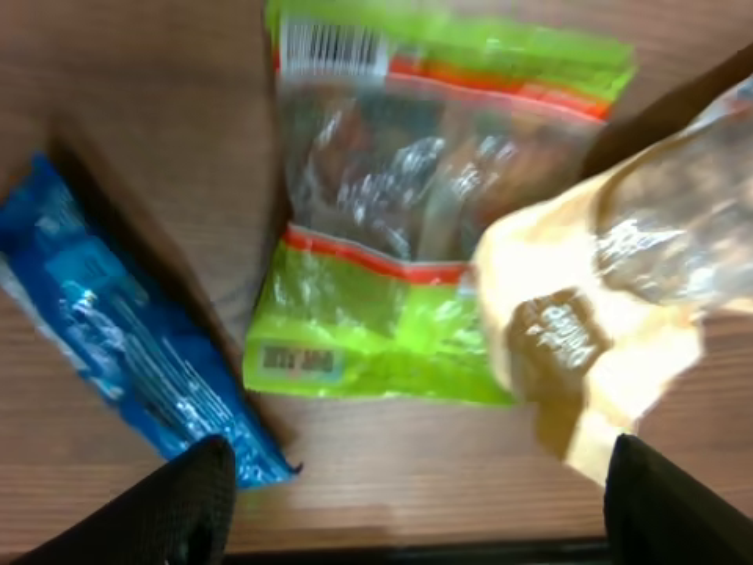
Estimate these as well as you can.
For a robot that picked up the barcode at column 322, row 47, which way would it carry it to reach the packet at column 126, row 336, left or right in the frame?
left
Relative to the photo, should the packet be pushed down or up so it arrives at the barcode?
up
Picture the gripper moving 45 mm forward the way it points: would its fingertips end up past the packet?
No.
